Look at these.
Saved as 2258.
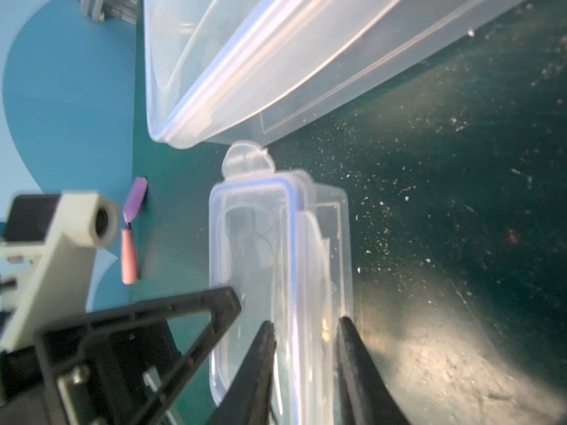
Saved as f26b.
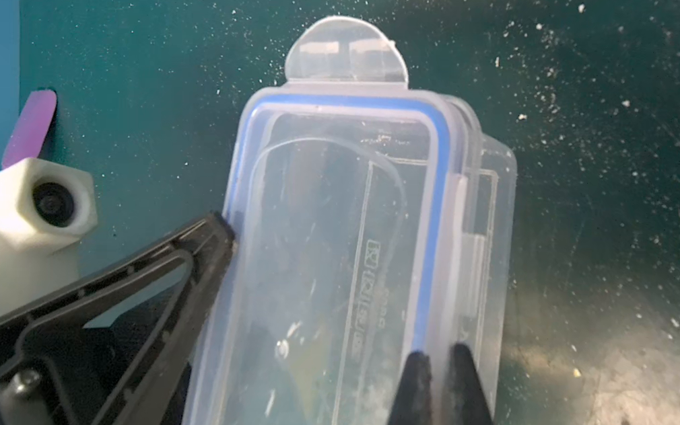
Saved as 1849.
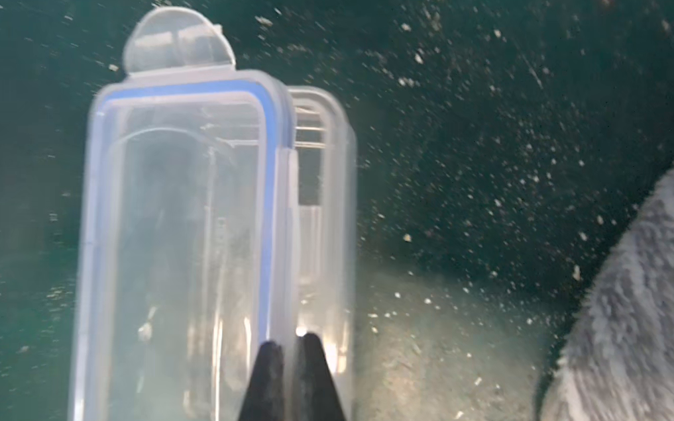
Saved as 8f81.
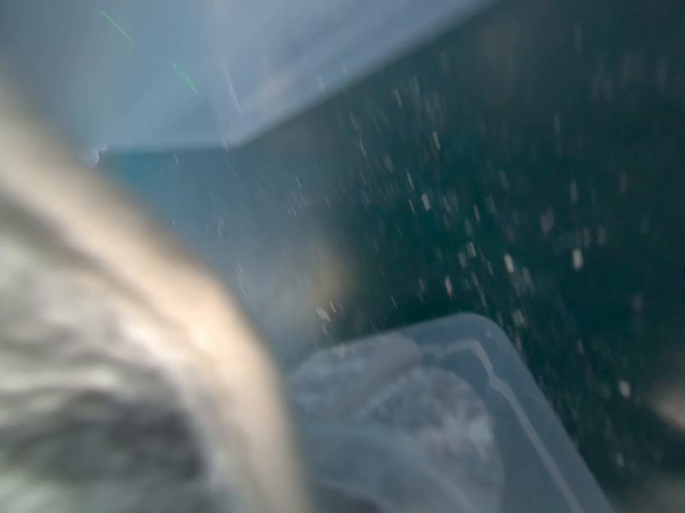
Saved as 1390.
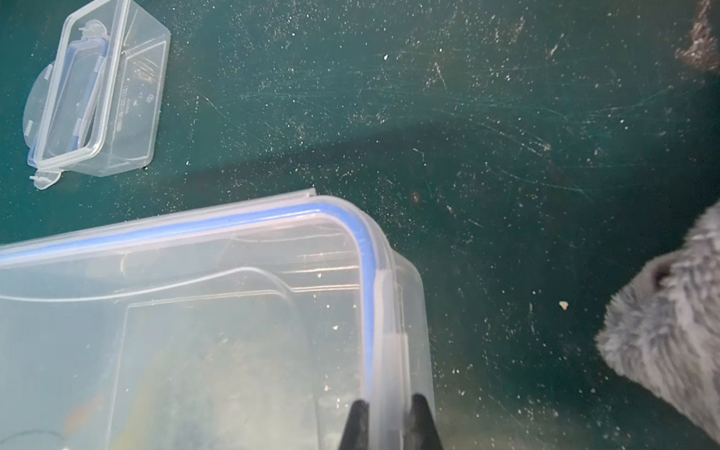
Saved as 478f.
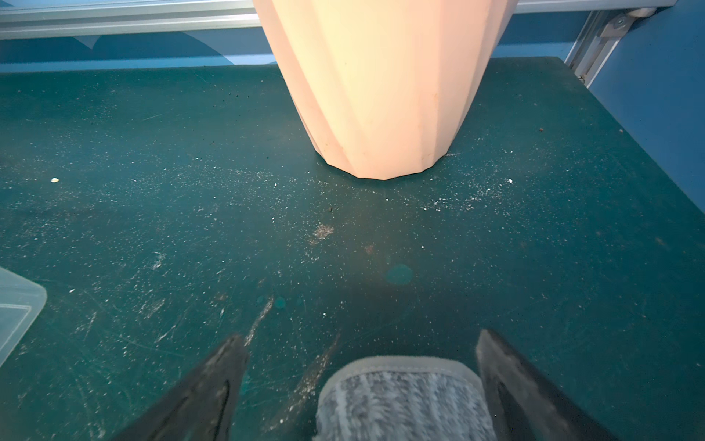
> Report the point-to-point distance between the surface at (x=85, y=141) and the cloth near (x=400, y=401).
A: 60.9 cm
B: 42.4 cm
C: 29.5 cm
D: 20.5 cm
B
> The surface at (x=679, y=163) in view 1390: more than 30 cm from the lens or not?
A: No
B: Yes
A
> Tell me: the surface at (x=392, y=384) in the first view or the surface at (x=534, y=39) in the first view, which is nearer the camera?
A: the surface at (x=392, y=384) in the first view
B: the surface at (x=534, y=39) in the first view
B
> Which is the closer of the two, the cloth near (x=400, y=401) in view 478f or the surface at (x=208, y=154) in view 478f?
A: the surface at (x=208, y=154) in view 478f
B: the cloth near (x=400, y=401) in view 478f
B
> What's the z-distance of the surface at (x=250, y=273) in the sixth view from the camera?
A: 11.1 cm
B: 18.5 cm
B
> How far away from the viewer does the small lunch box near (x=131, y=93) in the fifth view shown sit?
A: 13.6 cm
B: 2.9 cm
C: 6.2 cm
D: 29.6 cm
D
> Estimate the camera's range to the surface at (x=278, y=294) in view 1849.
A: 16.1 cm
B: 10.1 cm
B
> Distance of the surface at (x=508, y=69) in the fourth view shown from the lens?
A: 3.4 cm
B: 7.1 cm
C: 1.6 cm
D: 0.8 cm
B
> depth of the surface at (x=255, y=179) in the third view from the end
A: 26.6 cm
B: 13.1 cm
B
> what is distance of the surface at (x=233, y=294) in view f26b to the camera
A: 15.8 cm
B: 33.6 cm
A
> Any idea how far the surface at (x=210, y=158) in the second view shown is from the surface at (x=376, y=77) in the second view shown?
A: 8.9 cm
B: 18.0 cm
B
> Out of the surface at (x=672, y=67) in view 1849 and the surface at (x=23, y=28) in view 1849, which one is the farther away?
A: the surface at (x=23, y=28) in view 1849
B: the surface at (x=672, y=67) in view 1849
A
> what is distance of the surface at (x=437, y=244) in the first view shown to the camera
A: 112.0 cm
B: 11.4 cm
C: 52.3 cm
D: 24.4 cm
B
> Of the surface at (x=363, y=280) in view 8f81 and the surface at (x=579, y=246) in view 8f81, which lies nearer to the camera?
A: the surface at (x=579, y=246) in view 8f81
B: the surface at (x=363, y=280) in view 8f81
A
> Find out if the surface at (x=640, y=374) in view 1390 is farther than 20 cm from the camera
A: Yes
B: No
B
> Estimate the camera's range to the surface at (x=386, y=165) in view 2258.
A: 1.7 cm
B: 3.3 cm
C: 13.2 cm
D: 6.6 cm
C
